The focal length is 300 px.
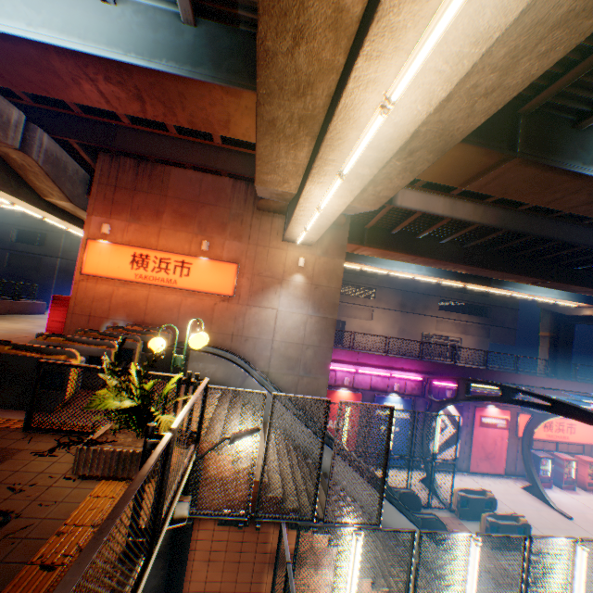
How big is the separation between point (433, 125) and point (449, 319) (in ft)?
139

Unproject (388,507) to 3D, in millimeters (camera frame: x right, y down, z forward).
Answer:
(3211, 7343, 10328)

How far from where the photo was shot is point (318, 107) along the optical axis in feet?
19.6

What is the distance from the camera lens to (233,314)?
1420 centimetres

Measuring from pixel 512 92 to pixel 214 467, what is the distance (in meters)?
8.40

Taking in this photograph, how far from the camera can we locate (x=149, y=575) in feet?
16.6

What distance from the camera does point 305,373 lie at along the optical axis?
573 inches

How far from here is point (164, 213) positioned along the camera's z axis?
45.8 ft

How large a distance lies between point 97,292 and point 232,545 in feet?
39.2

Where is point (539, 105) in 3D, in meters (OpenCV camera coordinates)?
(6.28, -4.94, 7.66)

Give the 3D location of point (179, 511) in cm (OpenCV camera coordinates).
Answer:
(-188, 346, 476)

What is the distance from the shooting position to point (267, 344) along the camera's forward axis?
14359 millimetres

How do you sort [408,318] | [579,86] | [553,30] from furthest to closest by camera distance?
[408,318], [579,86], [553,30]

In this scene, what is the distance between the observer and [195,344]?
529 centimetres

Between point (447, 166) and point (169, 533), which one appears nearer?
point (169, 533)

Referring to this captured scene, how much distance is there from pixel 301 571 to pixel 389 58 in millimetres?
8995

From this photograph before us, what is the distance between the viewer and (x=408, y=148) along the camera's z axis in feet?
22.6

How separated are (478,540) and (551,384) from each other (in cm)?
2117

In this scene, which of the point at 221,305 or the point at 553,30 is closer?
the point at 553,30

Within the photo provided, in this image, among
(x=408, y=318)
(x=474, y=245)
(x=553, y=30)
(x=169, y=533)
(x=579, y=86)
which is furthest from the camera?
(x=408, y=318)

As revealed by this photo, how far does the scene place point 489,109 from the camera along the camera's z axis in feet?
17.7

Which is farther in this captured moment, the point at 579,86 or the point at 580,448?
the point at 580,448

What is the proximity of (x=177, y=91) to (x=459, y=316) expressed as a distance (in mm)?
45380
